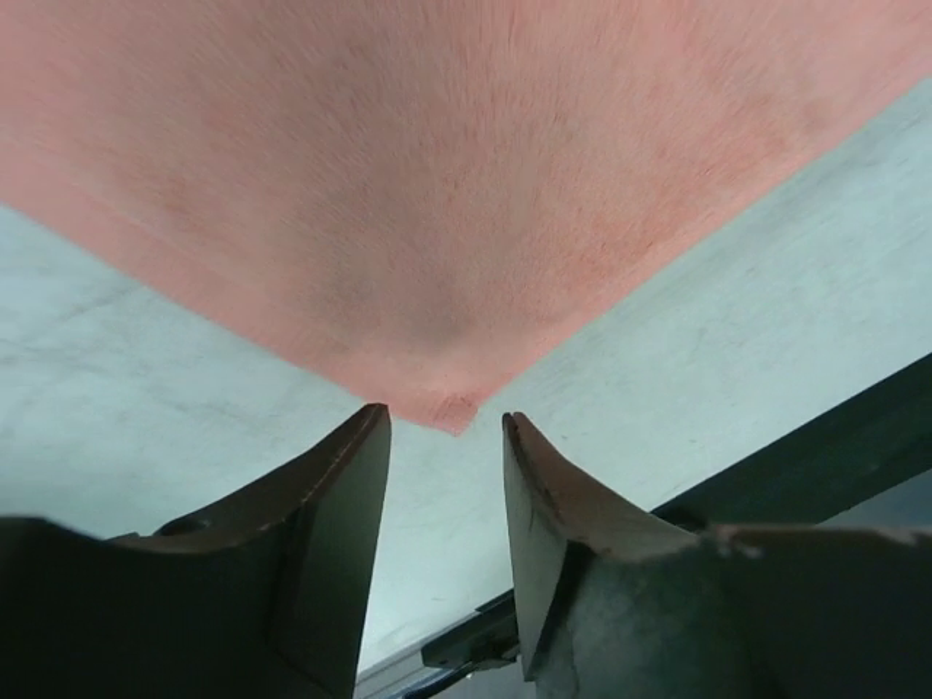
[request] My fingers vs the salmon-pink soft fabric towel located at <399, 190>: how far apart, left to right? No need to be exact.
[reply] 0.01 metres left
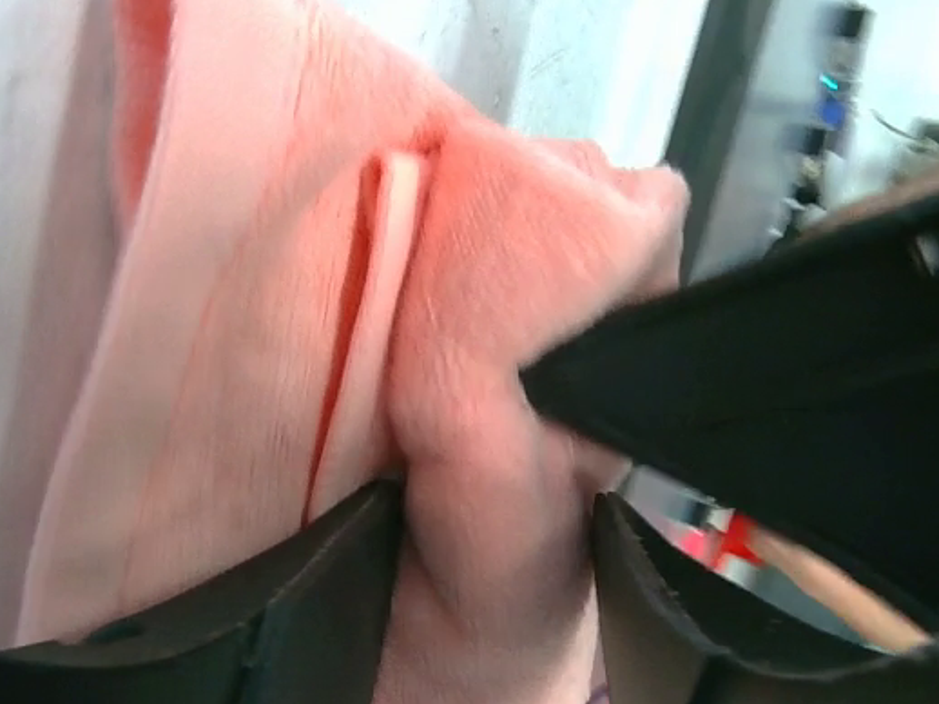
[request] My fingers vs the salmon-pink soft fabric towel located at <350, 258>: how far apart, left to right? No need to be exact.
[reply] 0.02 metres left
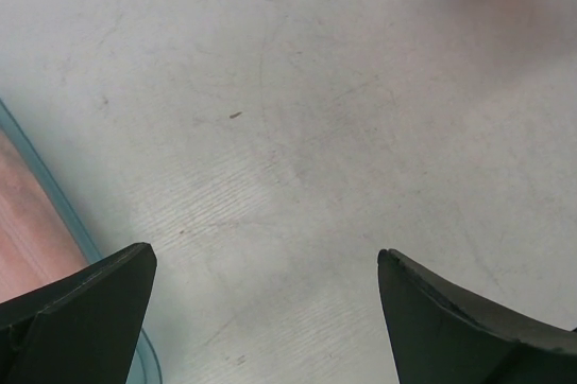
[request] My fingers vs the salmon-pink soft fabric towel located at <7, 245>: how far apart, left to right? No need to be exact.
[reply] 0.19 metres left
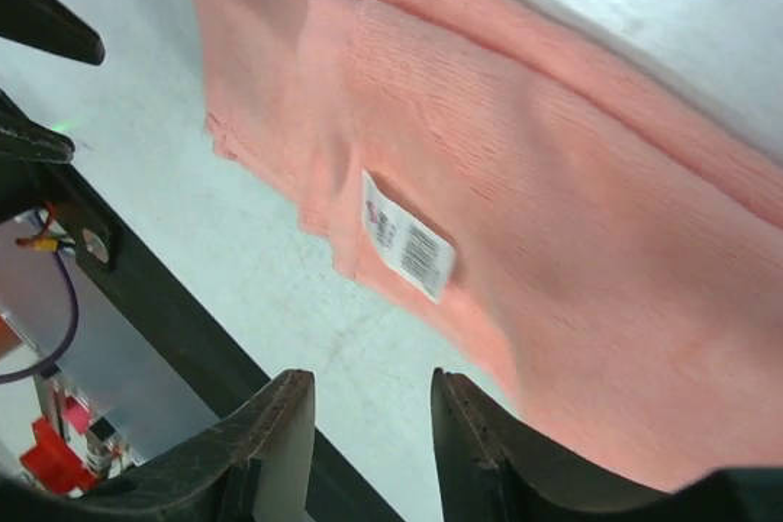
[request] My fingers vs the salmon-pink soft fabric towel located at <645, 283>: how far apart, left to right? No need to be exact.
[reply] 0.08 metres right
